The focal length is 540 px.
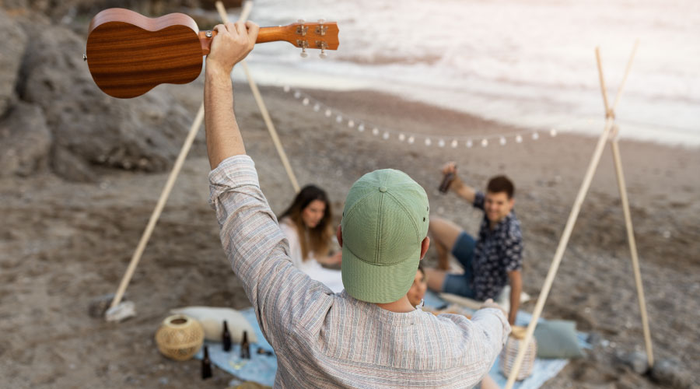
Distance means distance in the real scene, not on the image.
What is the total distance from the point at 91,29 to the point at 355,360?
873 millimetres

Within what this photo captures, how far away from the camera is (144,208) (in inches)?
206

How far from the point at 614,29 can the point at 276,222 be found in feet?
50.3

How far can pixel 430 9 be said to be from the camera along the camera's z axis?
56.0 ft

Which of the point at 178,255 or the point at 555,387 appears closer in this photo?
the point at 555,387

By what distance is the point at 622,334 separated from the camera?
12.4ft

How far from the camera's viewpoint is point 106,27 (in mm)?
1106

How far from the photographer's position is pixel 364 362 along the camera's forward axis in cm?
112

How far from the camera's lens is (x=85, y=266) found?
13.7 ft

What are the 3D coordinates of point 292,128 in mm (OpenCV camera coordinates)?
(-904, -1025, 8375)

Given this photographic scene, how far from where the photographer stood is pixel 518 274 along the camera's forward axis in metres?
3.33

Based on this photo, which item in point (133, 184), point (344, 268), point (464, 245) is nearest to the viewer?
point (344, 268)

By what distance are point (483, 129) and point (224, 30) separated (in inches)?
337

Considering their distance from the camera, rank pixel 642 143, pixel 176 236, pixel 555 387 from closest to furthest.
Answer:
1. pixel 555 387
2. pixel 176 236
3. pixel 642 143

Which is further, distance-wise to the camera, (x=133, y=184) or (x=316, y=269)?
(x=133, y=184)

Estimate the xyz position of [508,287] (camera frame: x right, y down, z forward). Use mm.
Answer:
(1107, 650, 3756)

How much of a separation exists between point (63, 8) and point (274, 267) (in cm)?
1288

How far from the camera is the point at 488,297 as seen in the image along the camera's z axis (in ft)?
12.0

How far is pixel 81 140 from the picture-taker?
19.4 ft

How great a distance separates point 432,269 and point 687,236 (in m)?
3.04

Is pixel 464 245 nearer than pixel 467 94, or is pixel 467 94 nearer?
pixel 464 245

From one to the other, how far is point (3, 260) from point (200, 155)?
2940 mm

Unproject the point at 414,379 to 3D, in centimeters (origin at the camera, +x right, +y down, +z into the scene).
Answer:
(14, 39, 113)
